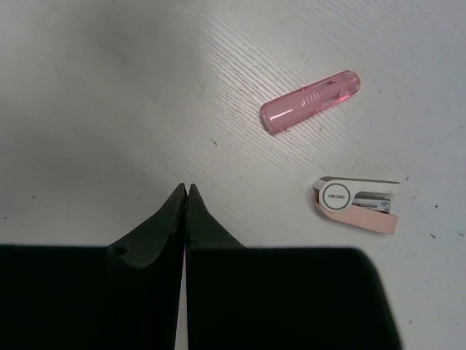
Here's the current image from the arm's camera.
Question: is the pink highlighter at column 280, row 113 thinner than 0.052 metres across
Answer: yes

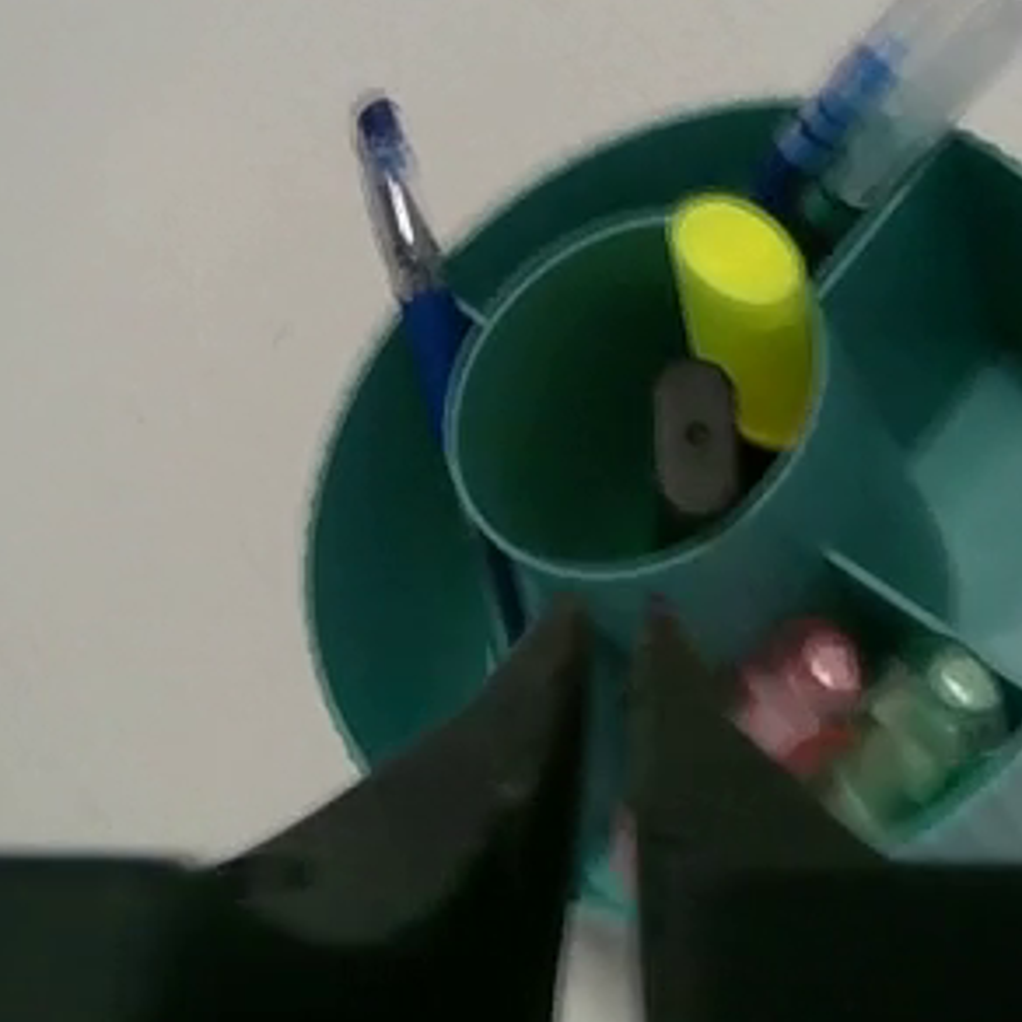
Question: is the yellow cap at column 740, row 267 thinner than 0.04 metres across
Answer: yes

